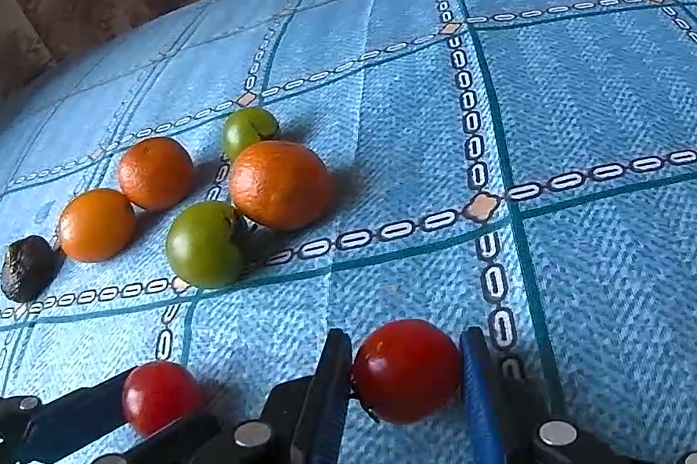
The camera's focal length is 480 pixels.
Q: If this picture were rotated 180 degrees, would the green fruit near column 203, row 252 end up to the left or right of the red tomato near column 407, row 368?
A: right
Q: To slide the green fruit near column 203, row 252 horizontally in the image until it touches the red tomato near column 407, row 368, which way does the green fruit near column 203, row 252 move, right or left?
A: right
Q: Does the dark wrinkled fruit near column 28, row 266 fail to be nearer the camera than the red tomato near column 407, row 368?
A: yes
Q: If you crop this photo a little at a time from the bottom edge, which of the red tomato near column 407, row 368 or the green fruit near column 203, row 252 gets cut off first?
A: the red tomato
Q: To get the red tomato near column 407, row 368 sharp after focusing on the dark wrinkled fruit near column 28, row 266, would the focus have to move farther out?
A: no
Q: Which way should a virtual pan shift the view, right or left, so that the dark wrinkled fruit near column 28, row 266 drifts toward the edge?
A: right
